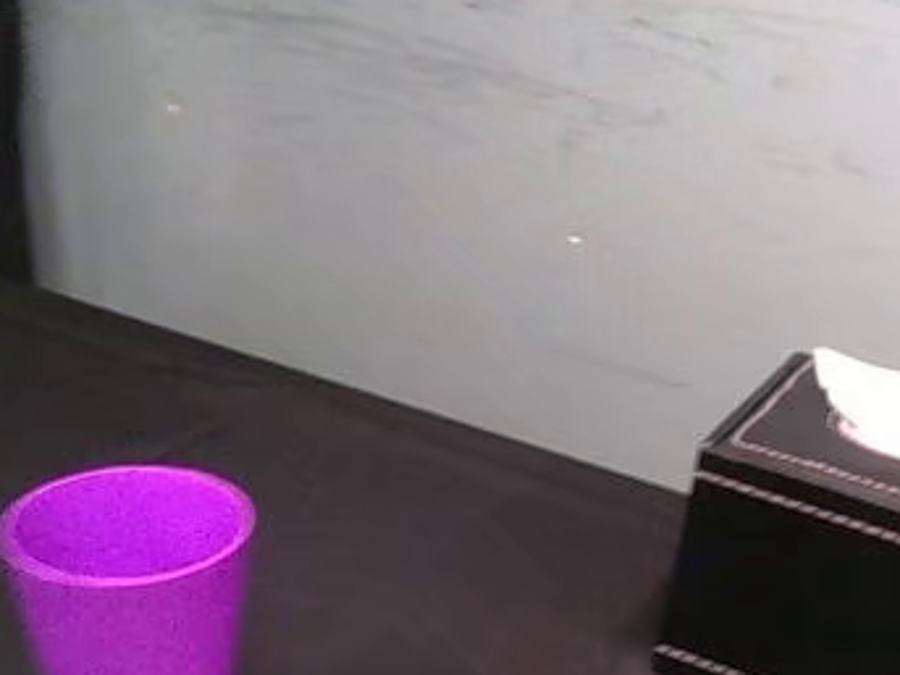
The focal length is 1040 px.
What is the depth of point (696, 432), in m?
0.79
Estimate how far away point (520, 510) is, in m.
0.49
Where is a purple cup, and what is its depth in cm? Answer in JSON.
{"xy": [127, 558], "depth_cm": 32.0}
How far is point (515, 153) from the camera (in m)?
0.78
